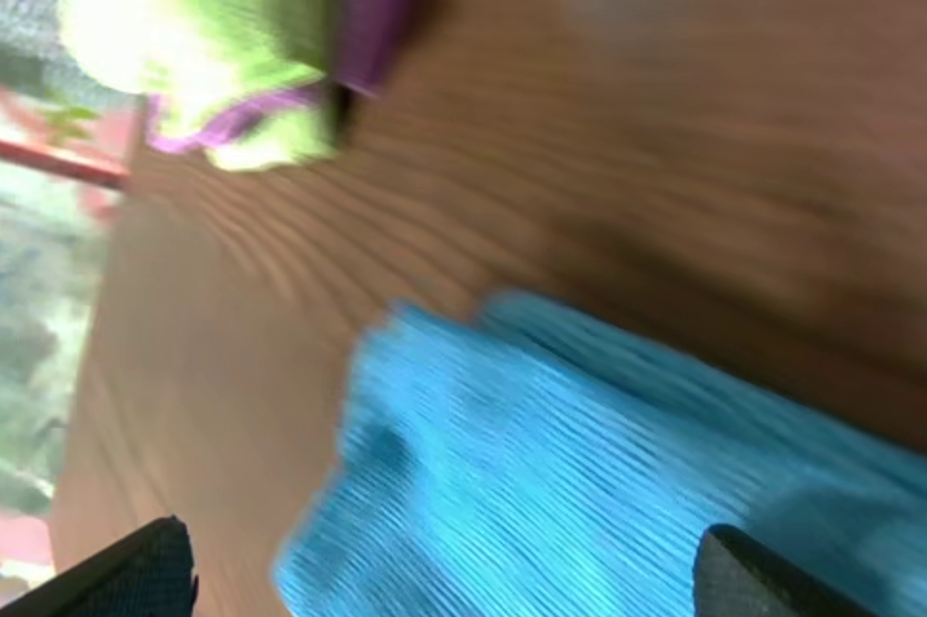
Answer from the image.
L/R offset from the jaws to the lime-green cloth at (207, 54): 3.7 inches to the left
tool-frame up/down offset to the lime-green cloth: 2.9 inches up
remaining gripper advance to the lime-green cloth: 7.8 inches
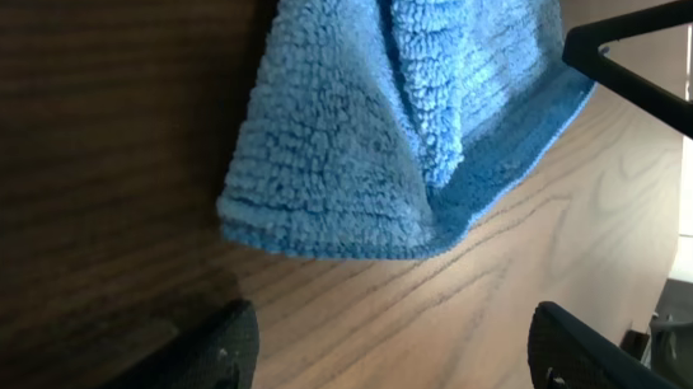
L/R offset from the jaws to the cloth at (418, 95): 0.3 inches to the right
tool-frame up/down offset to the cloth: 1.7 inches up
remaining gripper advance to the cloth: 1.4 inches
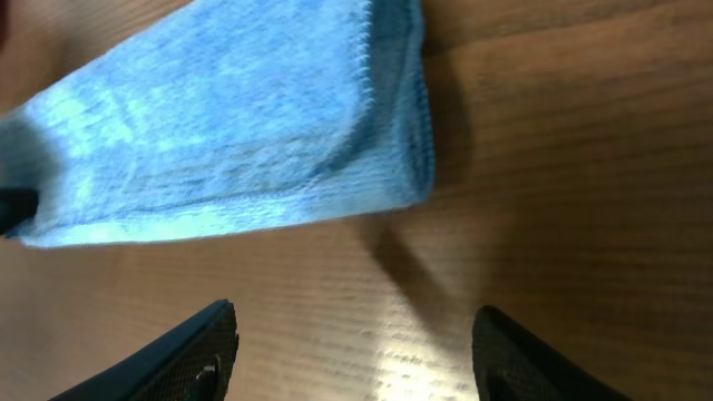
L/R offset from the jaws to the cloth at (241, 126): 1.6 inches to the left
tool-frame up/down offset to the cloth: 1.6 inches up
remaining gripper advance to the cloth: 2.4 inches
